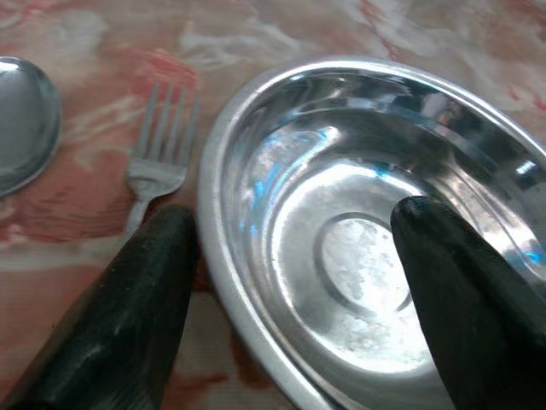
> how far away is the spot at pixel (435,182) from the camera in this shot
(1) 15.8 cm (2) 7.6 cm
1
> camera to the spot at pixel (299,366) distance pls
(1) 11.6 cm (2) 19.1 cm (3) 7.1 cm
3
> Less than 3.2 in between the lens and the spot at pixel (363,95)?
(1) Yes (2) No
2
